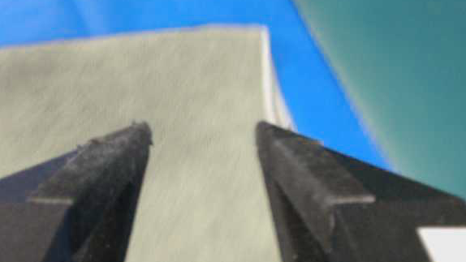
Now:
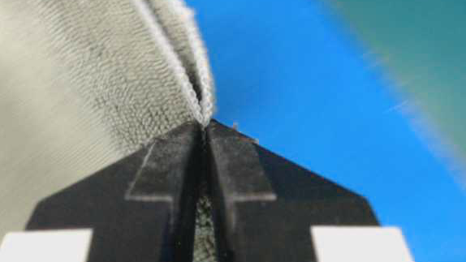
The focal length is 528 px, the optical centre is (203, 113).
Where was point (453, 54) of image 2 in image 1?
out of view
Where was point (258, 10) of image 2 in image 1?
[319, 134]
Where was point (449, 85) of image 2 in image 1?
out of view
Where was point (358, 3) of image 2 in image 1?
[406, 142]
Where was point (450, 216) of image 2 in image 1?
out of view
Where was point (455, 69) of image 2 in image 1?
out of view
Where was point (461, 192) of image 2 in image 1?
out of view
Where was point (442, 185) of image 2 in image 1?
out of view
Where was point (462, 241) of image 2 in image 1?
out of view
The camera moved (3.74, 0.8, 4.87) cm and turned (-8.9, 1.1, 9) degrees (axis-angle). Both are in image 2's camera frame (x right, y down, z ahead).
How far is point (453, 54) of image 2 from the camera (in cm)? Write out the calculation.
Same point in image 1: out of view, so can't triangulate
Depth ≈ 30.0 cm
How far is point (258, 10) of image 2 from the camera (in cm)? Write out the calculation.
Same point in image 1: (319, 134)
Lens distortion: small
Without the rotation = (319, 134) rotated by (8.9, -1.1, -9) degrees = (305, 34)
Parallax in x = 305 − 258 = 47 px
Pixels from centre = 305 − 203 = 102 px
Depth = (focal length × move right − pixels from centre × move ahead) / parallax = (528 × 3.74 − 102 × 4.87) / 47 = (1974.72 − 496.74) / 47 = 1477.98 / 47 = 31.4 cm
